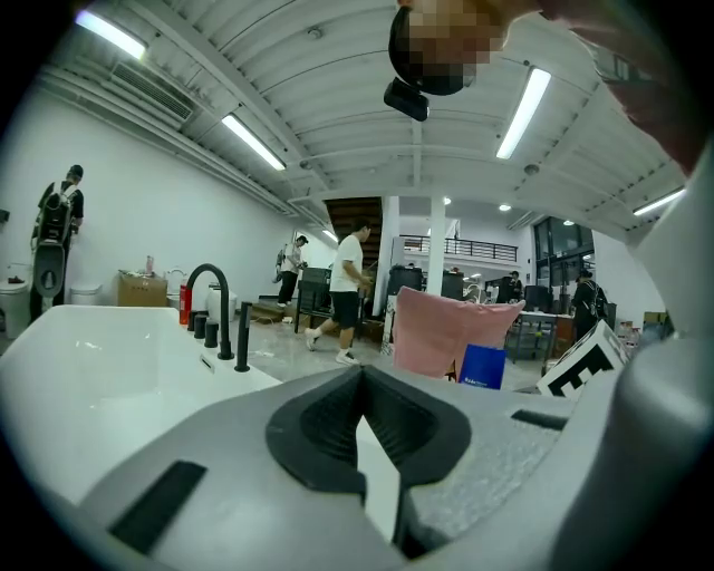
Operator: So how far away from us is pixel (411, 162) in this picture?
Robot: 90.7 inches
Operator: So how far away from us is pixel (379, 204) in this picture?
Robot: 136.3 inches
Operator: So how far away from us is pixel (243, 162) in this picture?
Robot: 95.0 inches
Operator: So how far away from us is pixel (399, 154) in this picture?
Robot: 85.5 inches
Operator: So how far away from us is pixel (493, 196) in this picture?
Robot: 91.1 inches
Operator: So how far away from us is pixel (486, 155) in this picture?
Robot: 63.5 inches
